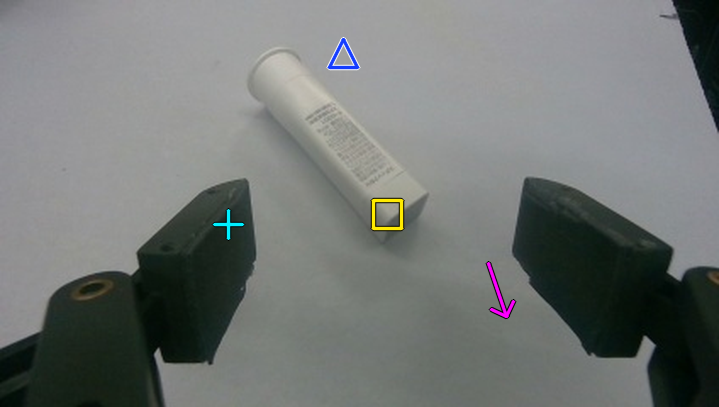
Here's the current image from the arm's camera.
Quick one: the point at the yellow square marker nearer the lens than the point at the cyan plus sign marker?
no

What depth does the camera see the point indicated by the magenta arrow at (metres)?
approximately 0.123 metres

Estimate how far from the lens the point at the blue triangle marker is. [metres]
approximately 0.190 metres

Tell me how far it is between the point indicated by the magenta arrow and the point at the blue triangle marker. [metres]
approximately 0.145 metres

